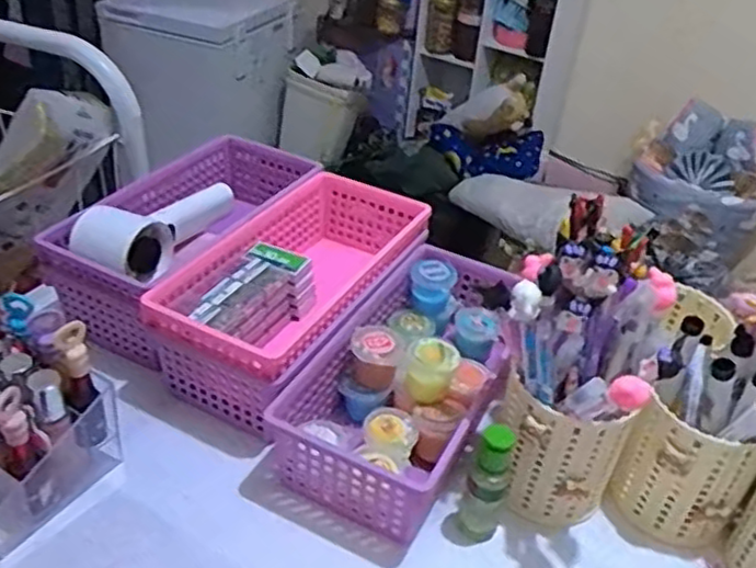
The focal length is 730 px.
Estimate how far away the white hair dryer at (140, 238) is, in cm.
60.2
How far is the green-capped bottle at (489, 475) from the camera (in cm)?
45.9
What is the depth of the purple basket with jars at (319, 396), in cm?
54.4
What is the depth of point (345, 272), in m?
0.553
